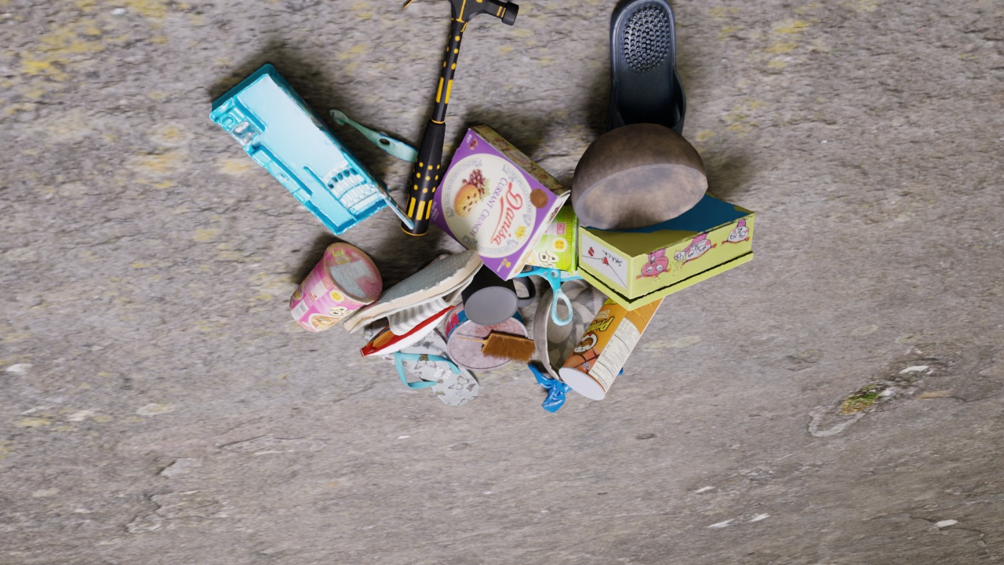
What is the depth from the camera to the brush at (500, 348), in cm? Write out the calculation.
Edges: (456, 336), (534, 350)
Physical span parallel to the image plane ~ 12.4 cm
Apparent span = sqrt((534 - 456)**2 + (350 - 336)**2) = 79 px
Focal length ~ 720 px
Depth = focal length * physical span / apparent span = 720 * 12.4 / 79 = 113.0 cm
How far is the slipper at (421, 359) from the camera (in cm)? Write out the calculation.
Edges: (381, 322), (450, 405)
Physical span parallel to the image plane ~ 17.7 cm
Apparent span = sqrt((450 - 381)**2 + (405 - 322)**2) = 108 px
Depth = focal length * physical span / apparent span = 720 * 17.7 / 108 = 118.0 cm
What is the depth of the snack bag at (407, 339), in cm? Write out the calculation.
Edges: (362, 355), (453, 307)
Physical span parallel to the image plane ~ 15.0 cm
Apparent span = sqrt((453 - 362)**2 + (355 - 307)**2) = 103 px
Depth = focal length * physical span / apparent span = 720 * 15.0 / 103 = 104.9 cm
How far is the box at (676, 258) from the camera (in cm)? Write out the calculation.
Edges: (578, 272), (754, 228)
Physical span parallel to the image plane ~ 24.7 cm
Apparent span = sqrt((754 - 578)**2 + (272 - 228)**2) = 181 px
Depth = focal length * physical span / apparent span = 720 * 24.7 / 181 = 98.3 cm
